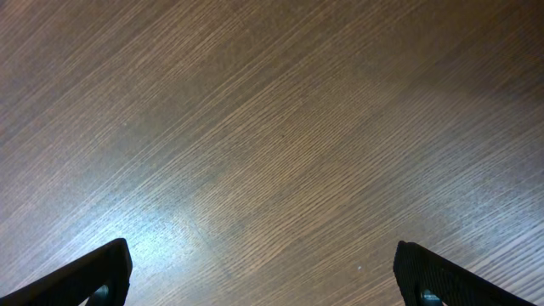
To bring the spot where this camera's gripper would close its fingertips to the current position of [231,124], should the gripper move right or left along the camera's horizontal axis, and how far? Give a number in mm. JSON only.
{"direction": "left", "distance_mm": 37}

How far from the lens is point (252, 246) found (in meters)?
0.282

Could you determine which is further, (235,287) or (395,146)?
(235,287)

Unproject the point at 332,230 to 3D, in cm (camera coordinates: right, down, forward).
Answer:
(6.2, 7.7, 27.1)

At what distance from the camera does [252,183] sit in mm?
276

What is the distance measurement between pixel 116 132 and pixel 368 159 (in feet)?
0.847

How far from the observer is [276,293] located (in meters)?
0.283

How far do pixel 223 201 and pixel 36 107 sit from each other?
229mm

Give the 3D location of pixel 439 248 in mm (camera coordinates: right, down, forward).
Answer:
(162, 92, 261)

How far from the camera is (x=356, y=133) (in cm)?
26.0

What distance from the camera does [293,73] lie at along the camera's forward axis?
0.861 feet

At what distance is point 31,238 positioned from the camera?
312 millimetres

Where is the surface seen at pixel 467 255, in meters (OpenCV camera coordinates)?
(0.188, 0.098, 0.258)

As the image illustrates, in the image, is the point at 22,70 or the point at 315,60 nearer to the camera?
the point at 315,60

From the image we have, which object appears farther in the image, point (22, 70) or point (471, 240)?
point (22, 70)

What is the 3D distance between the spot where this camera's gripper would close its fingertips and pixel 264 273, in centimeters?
20.8

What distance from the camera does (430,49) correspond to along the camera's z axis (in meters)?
0.247

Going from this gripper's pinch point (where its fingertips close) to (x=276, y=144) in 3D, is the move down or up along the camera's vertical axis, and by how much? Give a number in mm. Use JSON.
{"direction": "up", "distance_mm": 42}

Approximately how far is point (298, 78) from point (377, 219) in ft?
0.509

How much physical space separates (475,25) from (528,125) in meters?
0.100

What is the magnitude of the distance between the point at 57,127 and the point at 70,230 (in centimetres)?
11.6

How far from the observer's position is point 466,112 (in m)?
0.248

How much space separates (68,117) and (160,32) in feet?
0.447

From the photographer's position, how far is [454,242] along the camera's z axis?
0.258 m

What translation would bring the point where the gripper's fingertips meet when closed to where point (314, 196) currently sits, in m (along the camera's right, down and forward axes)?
(0.044, 0.009, 0.175)
